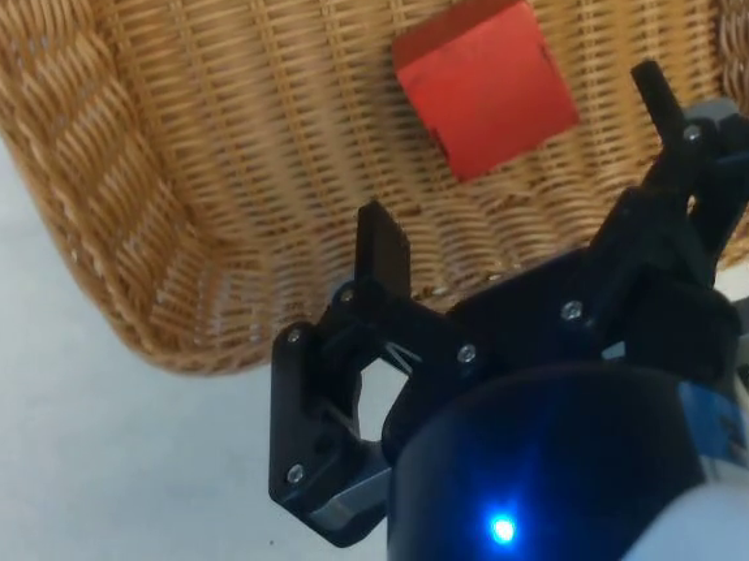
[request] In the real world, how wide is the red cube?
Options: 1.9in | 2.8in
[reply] 1.9in
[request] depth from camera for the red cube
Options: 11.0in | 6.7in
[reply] 11.0in
